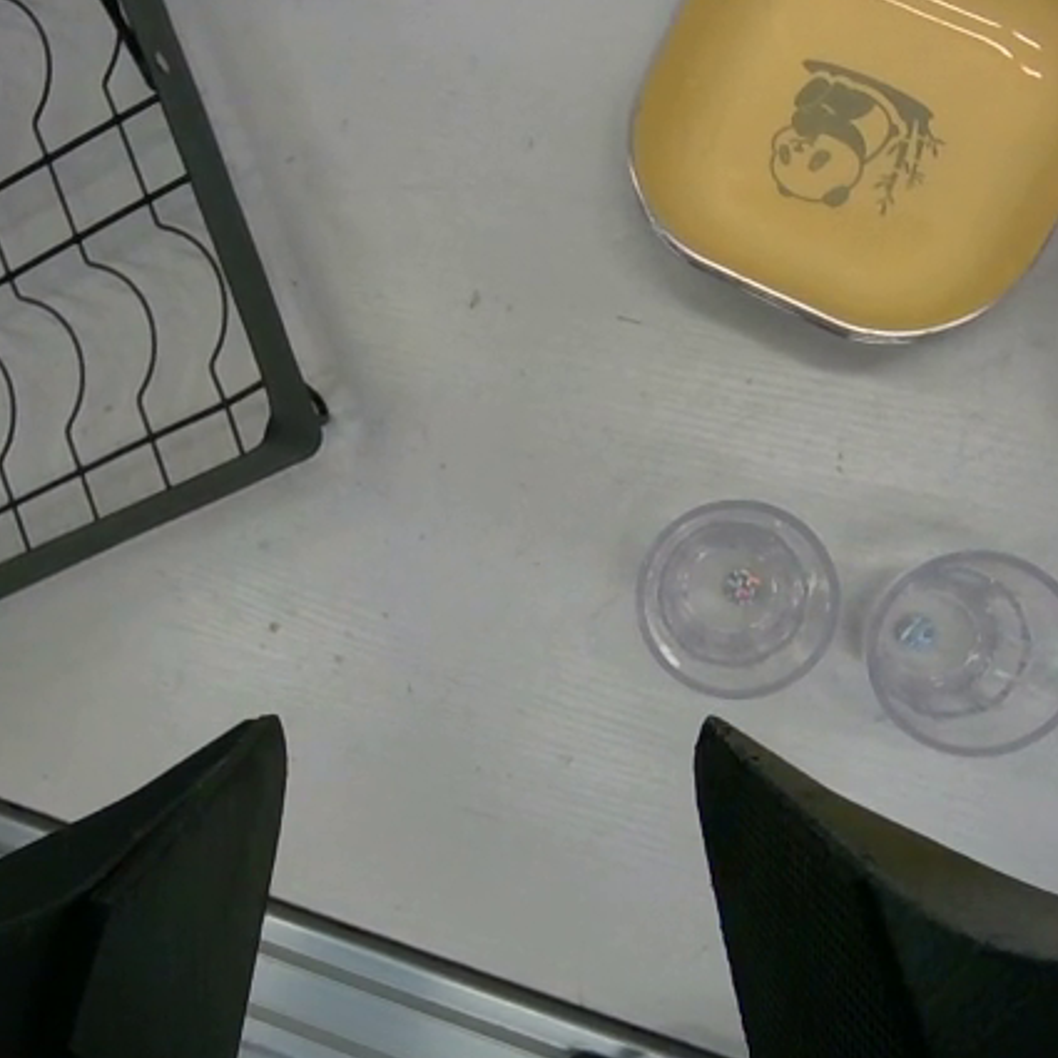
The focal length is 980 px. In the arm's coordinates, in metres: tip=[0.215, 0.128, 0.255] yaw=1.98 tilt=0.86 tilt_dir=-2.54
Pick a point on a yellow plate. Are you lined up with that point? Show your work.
Yellow plate: pixel (865, 140)
Where the gripper would land if lowered vertically: (619, 598)
Offset right in the picture ≈ 0.088 m
Offset up in the picture ≈ 0.166 m
Picture right, in the arm's axes = (cos(yaw), sin(yaw)) = (cos(1.98), sin(1.98)) = (-0.398, 0.917)
Picture up, in the arm's axes = (-sin(yaw), cos(yaw)) = (-0.917, -0.398)
Move = offset right * picture right + offset up * picture up = 0.088 * (-0.398, 0.917) + 0.166 * (-0.917, -0.398) = (-0.187, 0.015) m
New position = tip + move = (0.215, 0.128) + (-0.187, 0.015) = (0.028, 0.143) m
Distance to move = sqrt((-0.187)^2 + 0.015^2) = 0.188 m
Lined up (within 0.02 m)? 0.188 >= 0.02, so no
